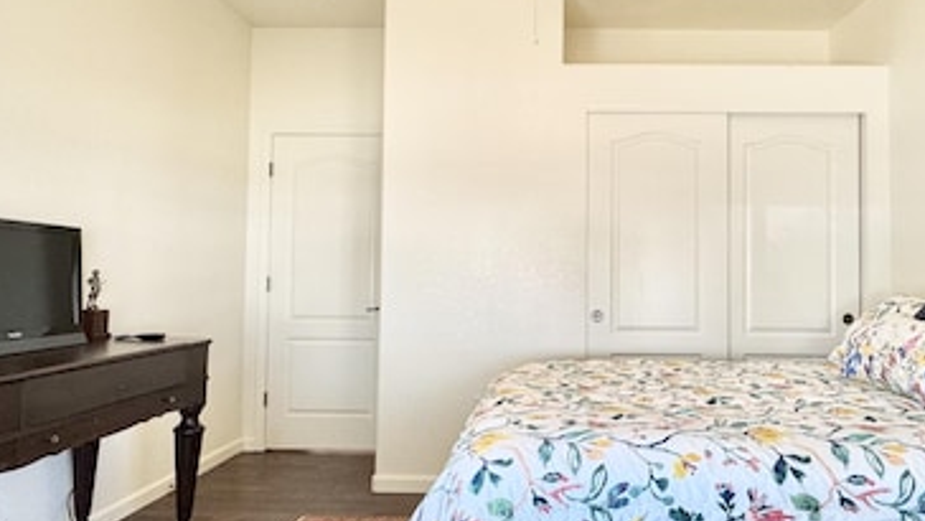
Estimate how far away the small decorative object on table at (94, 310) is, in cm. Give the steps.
Endpoints: (96, 269), (95, 342)
True size ≈ 27.8 cm
Size in pixels = √((96 - 95)² + (342 - 269)²) = 73 px
Focal length ≈ 670 px
Depth = focal length · true size / size in pixels = 670 · 27.8 / 73 = 255.2 cm
